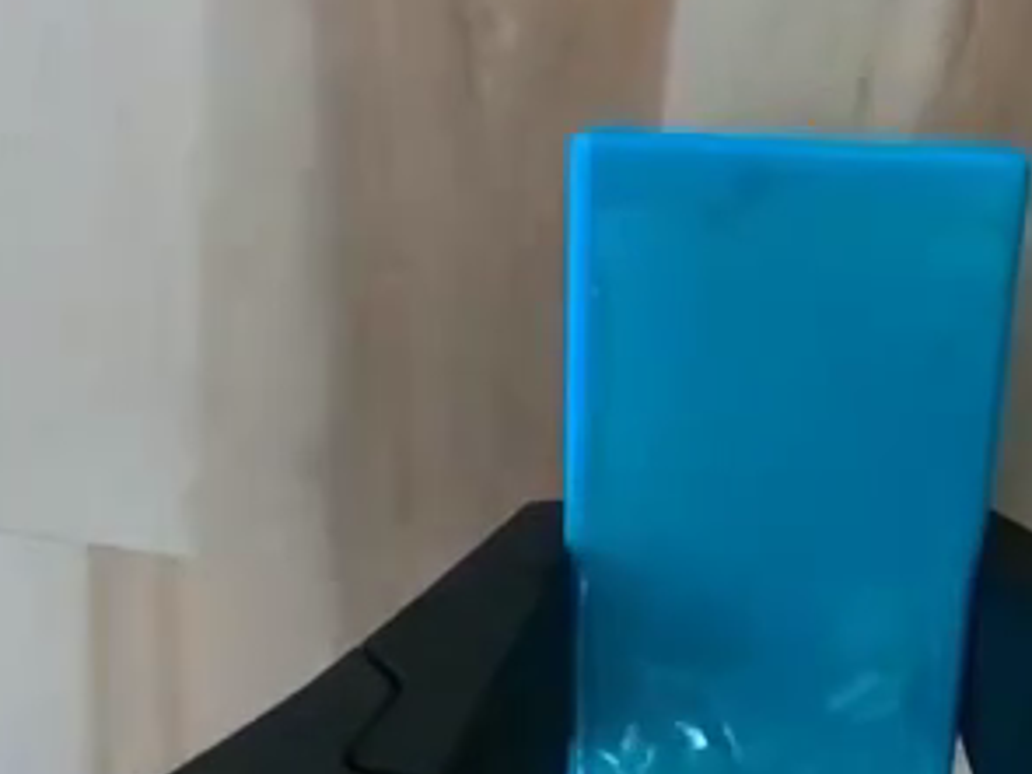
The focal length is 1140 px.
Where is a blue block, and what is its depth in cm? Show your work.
Pixel: (792, 264)
Opposite edges: (567, 478), (987, 497)
Size in pixels = √((987 - 567)² + (497 - 478)²) = 420 px
Physical size ≈ 3.3 cm
Distance = focal length · physical size / size in pixels = 1140 · 3.3 / 420 = 9.0 cm
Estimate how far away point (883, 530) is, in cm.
8.9
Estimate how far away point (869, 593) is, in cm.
9.0
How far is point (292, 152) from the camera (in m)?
0.11
